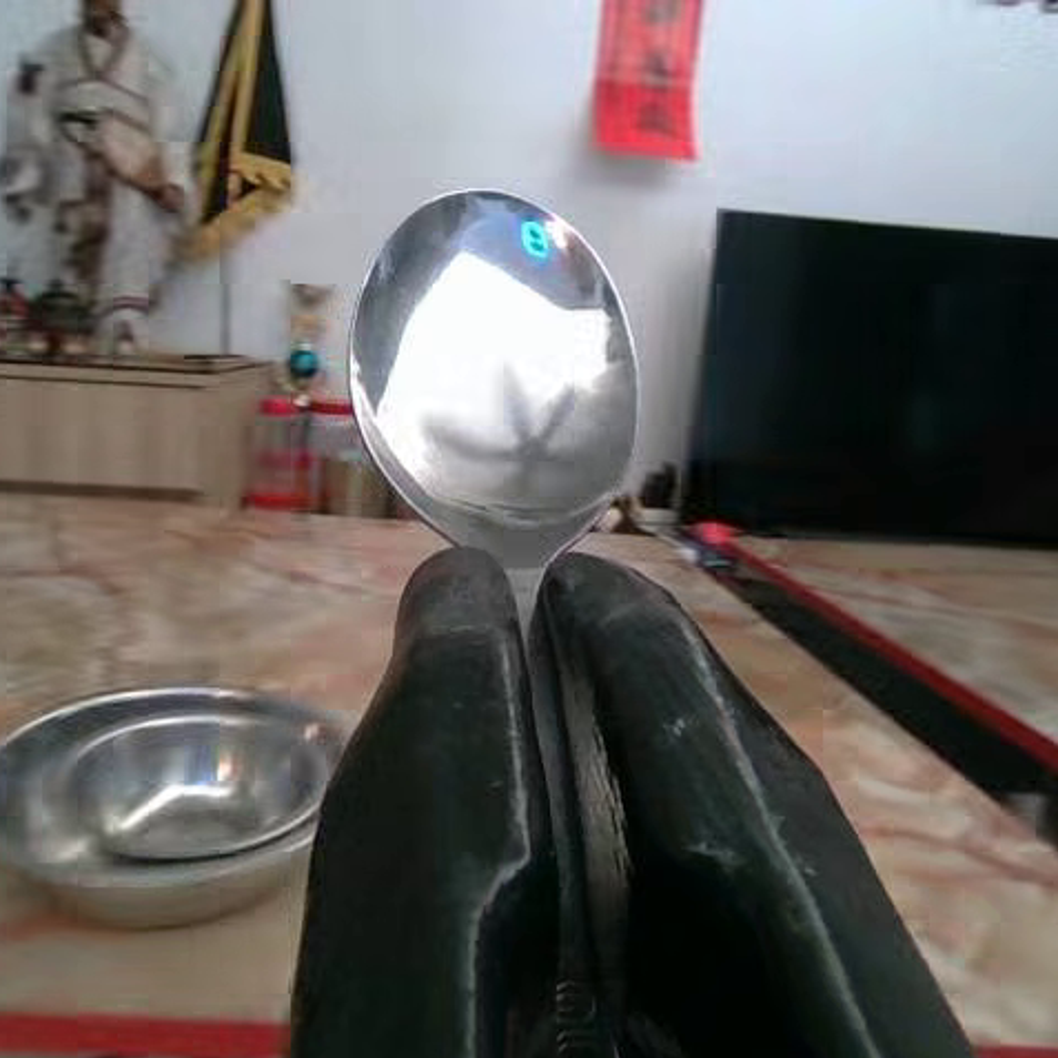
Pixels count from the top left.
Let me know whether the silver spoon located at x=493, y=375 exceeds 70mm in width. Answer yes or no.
No

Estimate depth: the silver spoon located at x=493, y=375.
12.1cm

